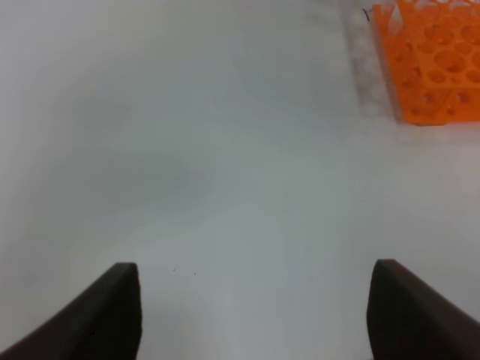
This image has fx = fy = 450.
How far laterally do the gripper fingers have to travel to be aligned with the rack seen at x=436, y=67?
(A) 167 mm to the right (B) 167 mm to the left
A
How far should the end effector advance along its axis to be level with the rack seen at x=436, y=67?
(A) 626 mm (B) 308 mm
B
